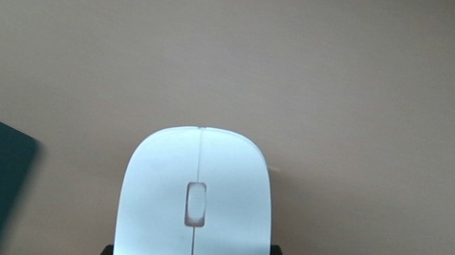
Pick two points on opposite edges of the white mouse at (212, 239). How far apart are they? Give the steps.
Real size: about 5.8 cm
Edges: (114, 236), (269, 241)
Size in the image = sqrt((269 - 114)^2 + (241 - 236)^2) = 155 px
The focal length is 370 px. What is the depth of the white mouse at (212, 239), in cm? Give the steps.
Distance from the camera = focal length * real size / size in the image = 370 * 5.8 / 155 = 13.8 cm
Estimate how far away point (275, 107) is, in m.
0.291
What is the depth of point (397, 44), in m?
0.282
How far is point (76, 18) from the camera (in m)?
0.304
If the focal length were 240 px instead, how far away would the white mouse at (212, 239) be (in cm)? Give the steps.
Distance from the camera = focal length * real size / size in the image = 240 * 5.8 / 155 = 9.0 cm
